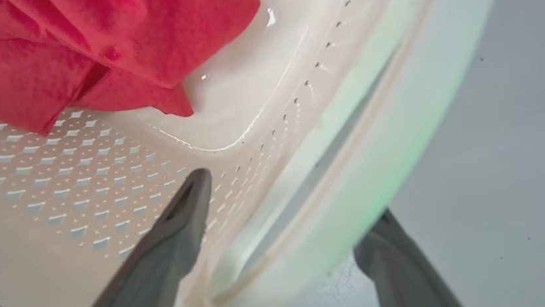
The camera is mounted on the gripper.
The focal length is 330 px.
From the viewpoint of this photo, the surface at 402,202 is 9.3 inches away.
From the viewpoint of this photo, the surface at 498,212 is 9.0 inches away.
From the viewpoint of this photo, the surface at 523,272 is 9.2 inches away.
From the viewpoint of this photo, the surface at 492,276 is 9.3 inches away.
From the viewpoint of this photo, the surface at 543,195 is 8.7 inches away.
From the viewpoint of this photo, the surface at 474,271 is 9.4 inches away.
